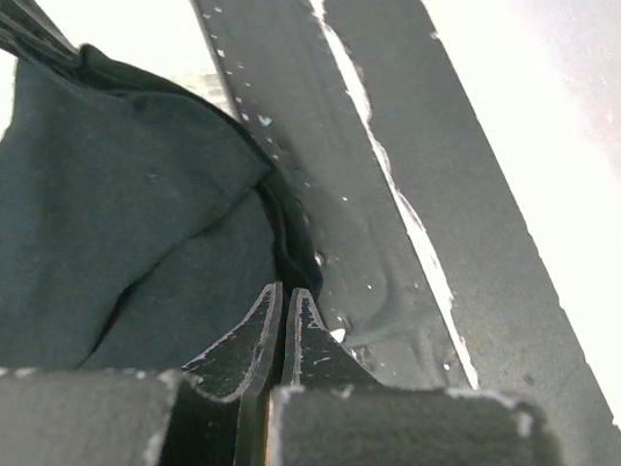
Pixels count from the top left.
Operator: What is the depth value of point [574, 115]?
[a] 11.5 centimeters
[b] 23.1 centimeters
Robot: [b] 23.1 centimeters
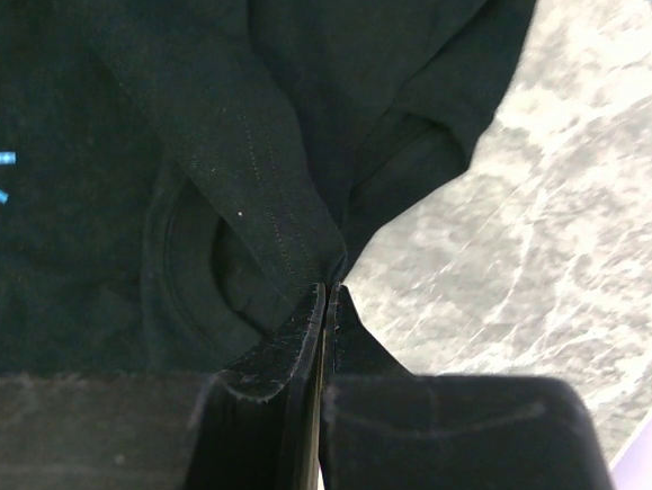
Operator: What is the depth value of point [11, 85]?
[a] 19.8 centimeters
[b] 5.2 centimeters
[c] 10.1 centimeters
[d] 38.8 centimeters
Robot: [a] 19.8 centimeters
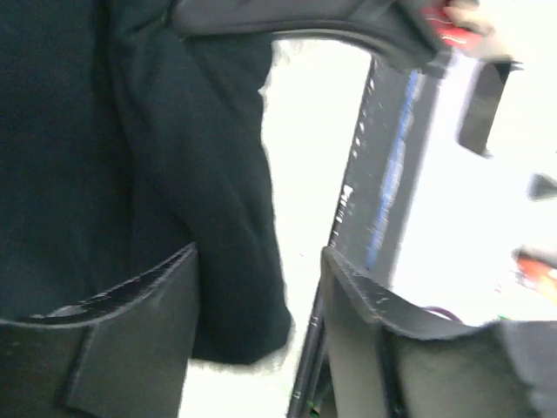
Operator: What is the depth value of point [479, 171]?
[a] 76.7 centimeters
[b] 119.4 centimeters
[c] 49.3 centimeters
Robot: [c] 49.3 centimeters
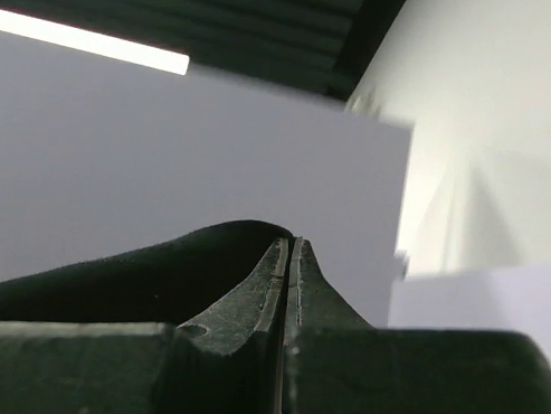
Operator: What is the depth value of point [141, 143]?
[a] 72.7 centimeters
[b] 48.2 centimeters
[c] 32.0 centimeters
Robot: [a] 72.7 centimeters
